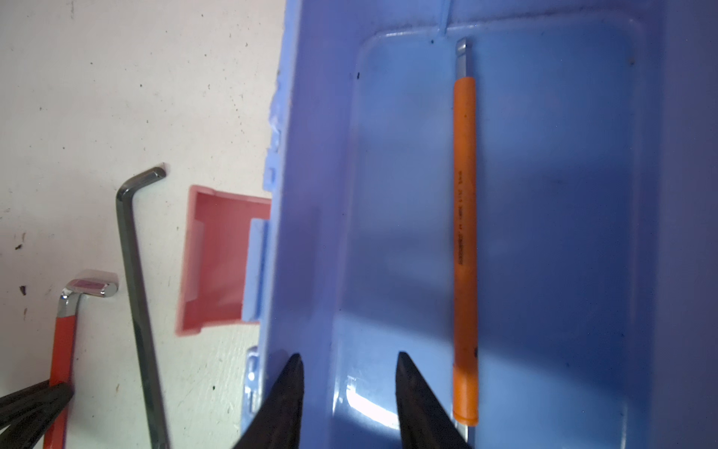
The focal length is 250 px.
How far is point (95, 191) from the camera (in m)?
0.207
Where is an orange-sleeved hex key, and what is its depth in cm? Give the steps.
Pixel: (464, 232)
Edges: (465, 425), (466, 40)
Size in the image = √((466 − 465)² + (425 − 40)²) = 385 px
True size ≈ 18.3 cm
Depth = focal length × true size / size in the image = 250 × 18.3 / 385 = 11.9 cm
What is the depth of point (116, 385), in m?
0.190
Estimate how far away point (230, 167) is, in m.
0.174
